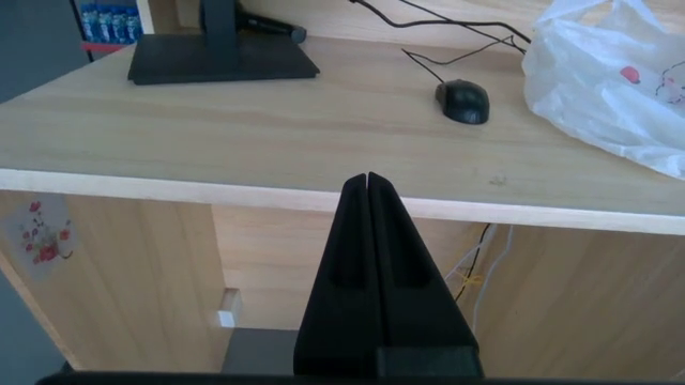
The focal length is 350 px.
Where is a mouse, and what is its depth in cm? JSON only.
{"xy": [462, 97], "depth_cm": 38.1}
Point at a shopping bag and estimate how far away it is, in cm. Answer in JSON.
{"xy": [603, 67], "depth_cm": 35.1}
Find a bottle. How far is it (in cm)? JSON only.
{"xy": [108, 39], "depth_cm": 120.8}
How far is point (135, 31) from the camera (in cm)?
119.9
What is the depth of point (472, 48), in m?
0.633
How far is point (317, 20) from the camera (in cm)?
63.0
